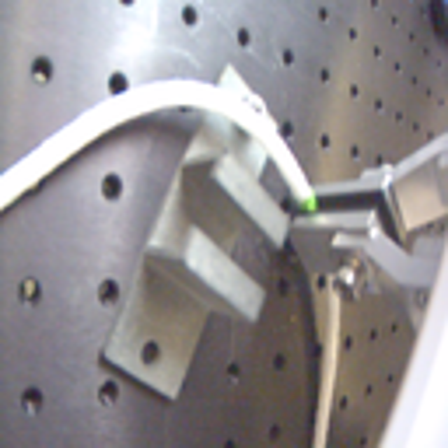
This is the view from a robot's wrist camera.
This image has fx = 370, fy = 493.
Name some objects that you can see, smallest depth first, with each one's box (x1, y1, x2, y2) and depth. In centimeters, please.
- metal bracket: [105, 116, 290, 399]; 9.9 cm
- metal bracket: [290, 210, 438, 290]; 12.3 cm

